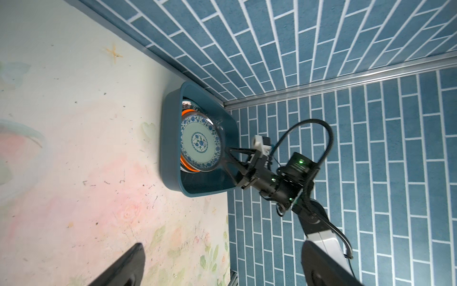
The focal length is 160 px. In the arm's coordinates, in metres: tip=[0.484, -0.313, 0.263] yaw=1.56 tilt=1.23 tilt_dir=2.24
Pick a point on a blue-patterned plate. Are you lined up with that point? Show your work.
Blue-patterned plate: at (200, 137)
Spot straight below the gripper: (43, 212)
Offset right in the image ≈ 0.288 m
Offset up in the image ≈ 0.150 m
Image right, in the arm's axes = (cos(yaw), sin(yaw)) = (cos(1.56), sin(1.56)) = (0.011, 1.000)
Image up, in the arm's axes = (-sin(yaw), cos(yaw)) = (-1.000, 0.011)
Move = offset right × image right + offset up × image up = 0.288 × (0.011, 1.000) + 0.150 × (-1.000, 0.011) = (-0.147, 0.290) m
Target = tip + move = (0.484, -0.313) + (-0.147, 0.290) = (0.337, -0.023) m
Length of the move = √((-0.147)² + 0.290²) = 0.325 m
Lined up (within 0.02 m)? 0.325 ≥ 0.02, so no
